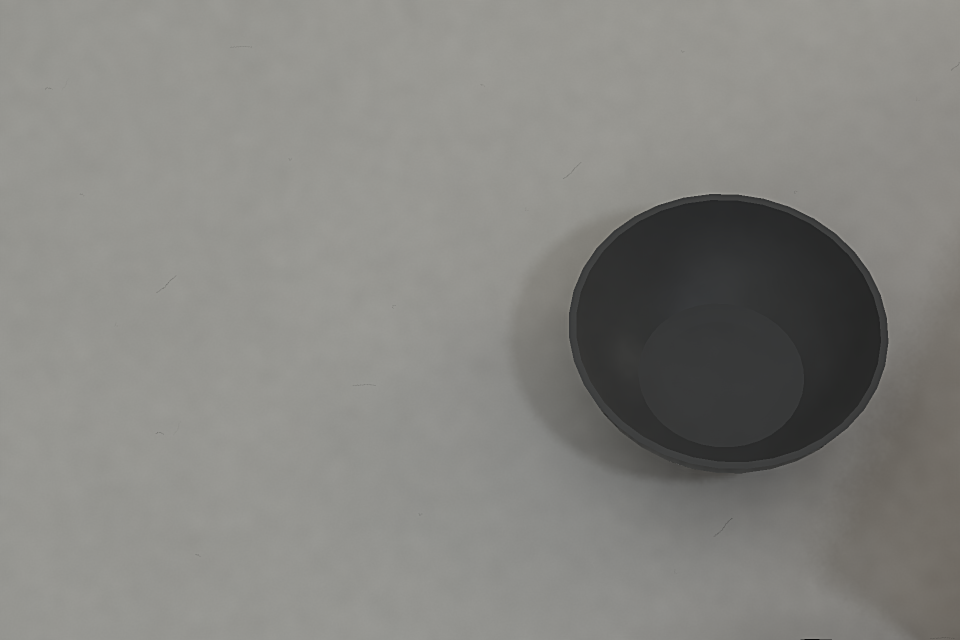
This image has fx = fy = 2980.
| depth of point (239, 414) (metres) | 1.23 |
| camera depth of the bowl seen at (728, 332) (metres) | 1.25 |
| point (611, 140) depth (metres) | 1.30 |
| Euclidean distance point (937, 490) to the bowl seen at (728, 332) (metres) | 0.11 |
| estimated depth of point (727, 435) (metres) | 1.22 |
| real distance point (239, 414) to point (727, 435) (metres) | 0.20 |
